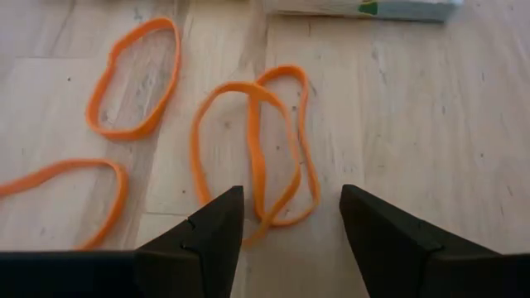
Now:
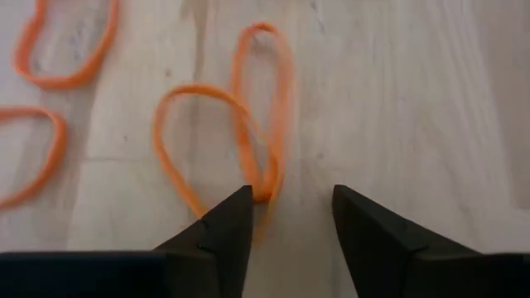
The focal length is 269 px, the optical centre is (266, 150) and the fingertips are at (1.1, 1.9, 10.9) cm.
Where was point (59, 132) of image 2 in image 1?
[121, 183]
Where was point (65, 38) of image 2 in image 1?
[131, 91]
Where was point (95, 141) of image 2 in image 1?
[154, 195]
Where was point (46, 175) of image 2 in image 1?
[108, 226]
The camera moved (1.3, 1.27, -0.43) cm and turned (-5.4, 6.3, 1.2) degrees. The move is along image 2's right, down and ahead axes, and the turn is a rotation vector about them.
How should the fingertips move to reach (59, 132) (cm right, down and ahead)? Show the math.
Match in image 1: (121, 183)
Lens distortion: small
With the camera's turn undone = (121, 183) rotated by (5.4, -6.3, -1.2) degrees = (82, 162)
Shift in y = 162 − 132 = 30 px
Pixels from centre = 162 − 150 = 12 px
Depth = (focal length × move down − pixels from centre × move ahead) ÷ shift = (269 × 1.27 − 12 × (-0.43)) ÷ 30 = (341.63 − (-5.16)) ÷ 30 = 346.79 ÷ 30 = 11.6 cm
Right of the camera ≈ -9.1 cm
Down from the camera ≈ -0.8 cm
Offset = (right, down, depth) − fingertips = (-9.1, -0.8, 11.6) − (1.1, 1.9, 10.9) = (-10.2, -2.7, 0.7) cm
Between the fingers? no
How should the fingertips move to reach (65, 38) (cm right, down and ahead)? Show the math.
Match in image 1: (131, 91)
Lens distortion: small
With the camera's turn undone = (131, 91) rotated by (5.4, -6.3, -1.2) degrees = (86, 62)
Shift in y = 62 − 38 = 24 px
Pixels from centre = 62 − 150 = -88 px
Depth = (focal length × move down − pixels from centre × move ahead) ÷ shift = (269 × 1.27 − (-88) × (-0.43)) ÷ 24 = (341.63 − 37.84) ÷ 24 = 303.79 ÷ 24 = 12.7 cm
Right of the camera ≈ -9.6 cm
Down from the camera ≈ -5.4 cm
Offset = (right, down, depth) − fingertips = (-9.6, -5.4, 12.7) − (1.1, 1.9, 10.9) = (-10.7, -7.3, 1.8) cm
Between the fingers? no
